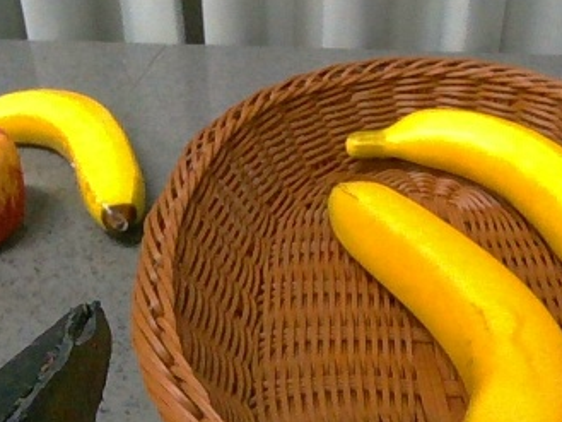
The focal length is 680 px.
[request] Of pixel (417, 135) and pixel (101, 69), which lies nearer to the camera?
[reply] pixel (417, 135)
[request] Camera distance of pixel (29, 200)? Measure in inches.
[reply] around 16.4 inches
[request] Work out how far pixel (395, 245) is from the camera's viewpoint. Measure in inches.
[reply] around 11.7 inches
[request] how far apart pixel (29, 200) and pixel (265, 205)
Measure in inches.
[reply] around 6.2 inches
[request] Can you tell me whether pixel (265, 205) or pixel (414, 246) is closer to the camera?
[reply] pixel (414, 246)
[request] Taking depth into account, what's the distance between pixel (414, 246) and pixel (417, 135)? Measure in inches.
[reply] around 4.4 inches
